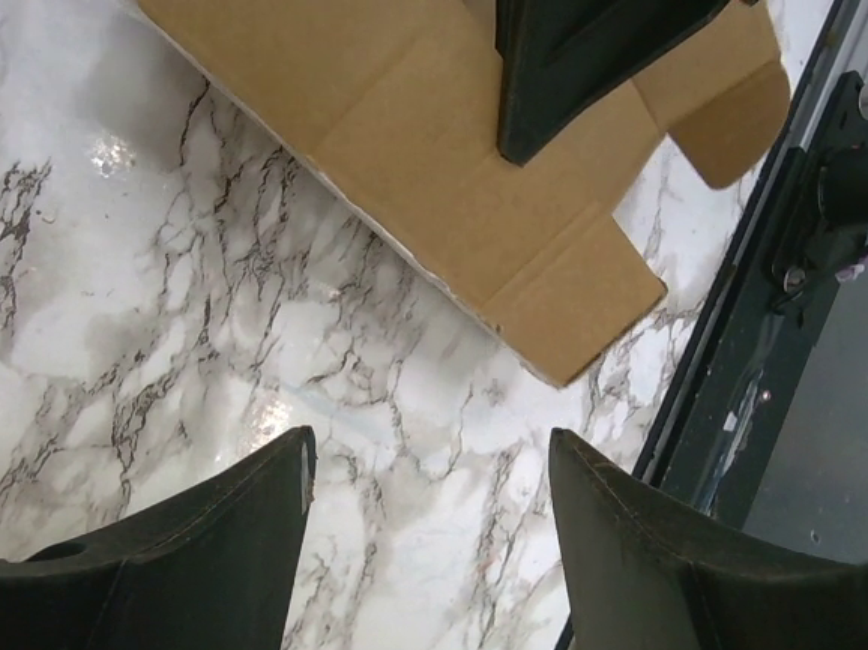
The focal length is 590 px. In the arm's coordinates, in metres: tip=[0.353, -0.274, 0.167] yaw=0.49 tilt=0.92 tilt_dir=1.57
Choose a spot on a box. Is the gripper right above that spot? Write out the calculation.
Box: at (379, 90)
Spot straight below the gripper: (275, 380)
Offset right in the picture ≈ 0.012 m
Offset up in the picture ≈ 0.103 m
Picture right, in the arm's axes = (cos(yaw), sin(yaw)) = (cos(0.49), sin(0.49)) = (0.882, 0.471)
Picture up, in the arm's axes = (-sin(yaw), cos(yaw)) = (-0.471, 0.882)
Move = offset right * picture right + offset up * picture up = 0.012 * (0.882, 0.471) + 0.103 * (-0.471, 0.882) = (-0.038, 0.096) m
New position = tip + move = (0.353, -0.274) + (-0.038, 0.096) = (0.315, -0.178) m
Length of the move = sqrt((-0.038)^2 + 0.096^2) = 0.103 m
Lined up (within 0.02 m)? 0.103 >= 0.02, so no
